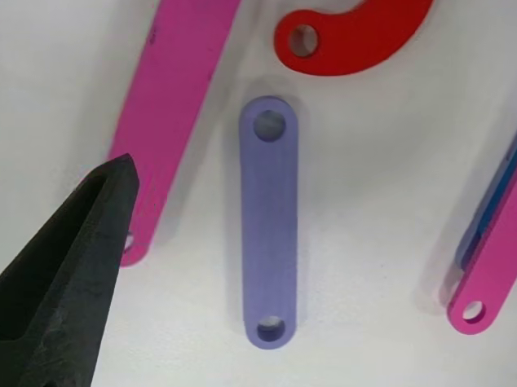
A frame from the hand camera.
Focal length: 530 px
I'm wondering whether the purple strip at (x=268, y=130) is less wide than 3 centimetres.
Yep

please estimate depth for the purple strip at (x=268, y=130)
Around 16.7 centimetres.

